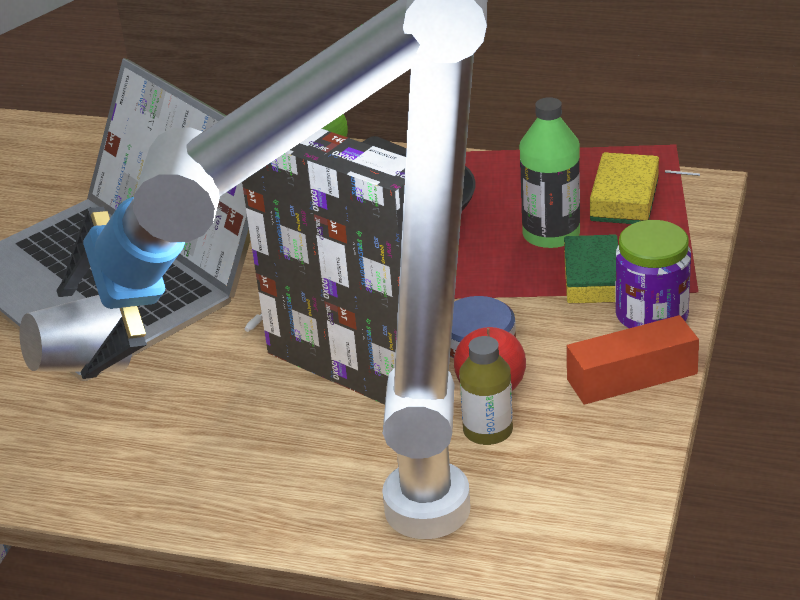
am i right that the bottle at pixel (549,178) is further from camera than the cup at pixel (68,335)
Yes
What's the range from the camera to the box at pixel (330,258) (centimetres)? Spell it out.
One hundred seventy-one centimetres
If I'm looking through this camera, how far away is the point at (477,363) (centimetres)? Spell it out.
One hundred sixty-seven centimetres
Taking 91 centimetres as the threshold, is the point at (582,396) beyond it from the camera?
Yes
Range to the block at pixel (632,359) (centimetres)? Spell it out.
One hundred seventy-four centimetres
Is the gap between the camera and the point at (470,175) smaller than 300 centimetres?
Yes
